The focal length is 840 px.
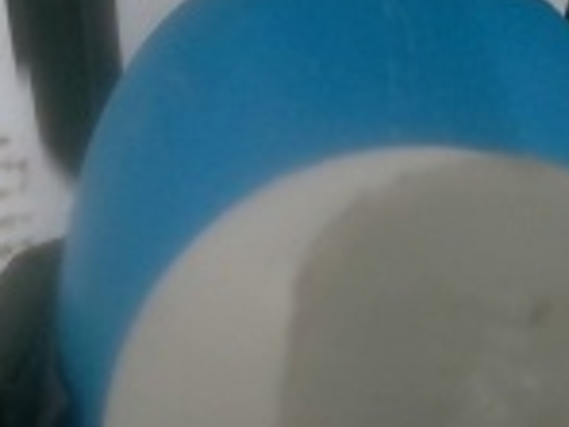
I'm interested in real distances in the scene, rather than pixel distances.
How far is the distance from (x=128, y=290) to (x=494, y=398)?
0.031 m

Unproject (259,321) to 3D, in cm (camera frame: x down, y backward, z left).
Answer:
(0.8, -6.3, 0.2)

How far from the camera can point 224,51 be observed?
0.260 feet

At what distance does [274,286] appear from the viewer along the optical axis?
0.063 metres

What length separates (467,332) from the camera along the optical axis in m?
0.063

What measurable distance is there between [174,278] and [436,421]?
0.023 m

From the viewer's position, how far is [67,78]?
12.8 cm

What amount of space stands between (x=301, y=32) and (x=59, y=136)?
6.8cm

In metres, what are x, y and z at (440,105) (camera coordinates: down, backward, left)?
(-0.009, -0.071, -0.013)

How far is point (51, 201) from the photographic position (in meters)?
0.338

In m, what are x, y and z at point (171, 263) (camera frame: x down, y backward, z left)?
(0.004, -0.067, 0.009)

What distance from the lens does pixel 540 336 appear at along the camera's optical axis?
64 mm

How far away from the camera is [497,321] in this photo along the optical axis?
64 mm

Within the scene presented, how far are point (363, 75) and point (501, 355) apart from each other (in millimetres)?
27

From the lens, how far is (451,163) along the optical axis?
0.065 m

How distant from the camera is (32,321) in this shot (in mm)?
84

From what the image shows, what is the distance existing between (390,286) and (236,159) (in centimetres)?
1.7
